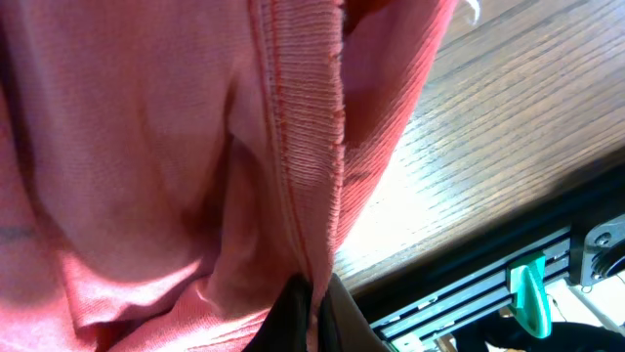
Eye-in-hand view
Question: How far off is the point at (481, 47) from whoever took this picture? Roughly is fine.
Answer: 5 inches.

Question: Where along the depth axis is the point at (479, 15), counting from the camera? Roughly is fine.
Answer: 5 inches.

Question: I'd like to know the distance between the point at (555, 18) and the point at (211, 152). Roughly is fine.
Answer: 6 inches.

